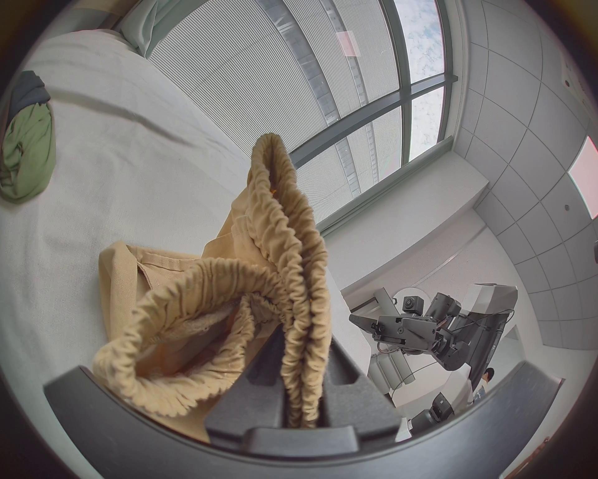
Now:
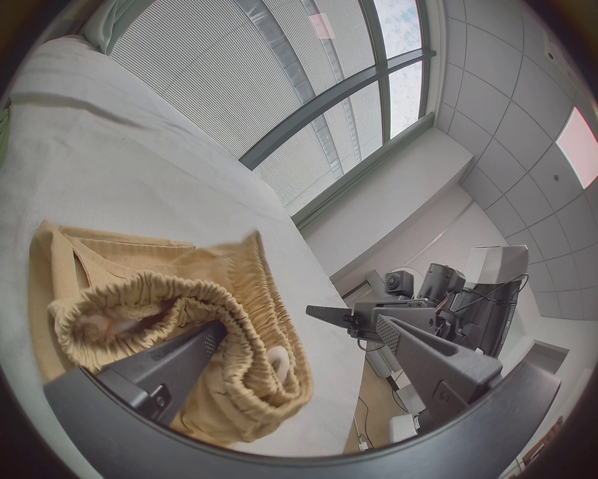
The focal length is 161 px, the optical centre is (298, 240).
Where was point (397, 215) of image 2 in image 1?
[411, 236]
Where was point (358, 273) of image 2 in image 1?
[368, 289]
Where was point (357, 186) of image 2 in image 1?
[374, 204]
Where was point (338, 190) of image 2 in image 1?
[355, 208]
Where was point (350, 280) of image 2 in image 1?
[359, 295]
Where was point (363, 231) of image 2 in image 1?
[377, 249]
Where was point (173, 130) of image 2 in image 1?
[214, 148]
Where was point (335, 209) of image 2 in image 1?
[351, 225]
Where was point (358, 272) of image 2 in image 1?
[368, 288]
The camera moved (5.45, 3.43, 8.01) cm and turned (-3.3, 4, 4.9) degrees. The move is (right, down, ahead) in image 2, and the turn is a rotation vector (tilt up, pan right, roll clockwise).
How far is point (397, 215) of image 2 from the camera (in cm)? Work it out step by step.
Match in image 1: (411, 236)
Lens distortion: too large to triangulate
Depth by eye ≈ 170.8 cm
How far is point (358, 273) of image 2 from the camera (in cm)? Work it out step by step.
Match in image 1: (368, 289)
Lens distortion: small
Without the rotation = (368, 289) rotated by (3.3, -4, -4.9) degrees = (357, 272)
Shift in x = 357 − 358 = -1 px, too small to triangulate
Depth by eye ≈ 237.2 cm
